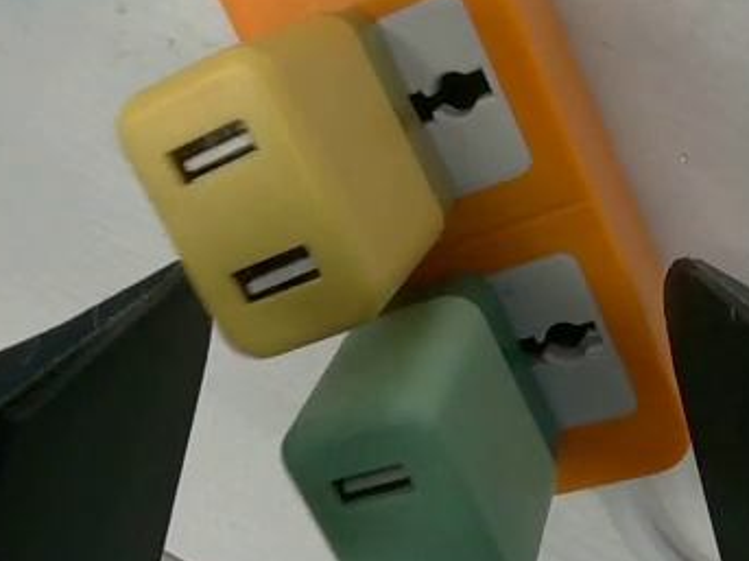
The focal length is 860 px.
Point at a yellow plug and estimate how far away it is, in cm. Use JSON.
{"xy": [293, 191], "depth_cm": 10.9}
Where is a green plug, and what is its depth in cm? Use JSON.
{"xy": [415, 448], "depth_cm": 11.7}
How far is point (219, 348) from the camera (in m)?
0.216
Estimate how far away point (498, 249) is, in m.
0.153
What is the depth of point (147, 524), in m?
0.118
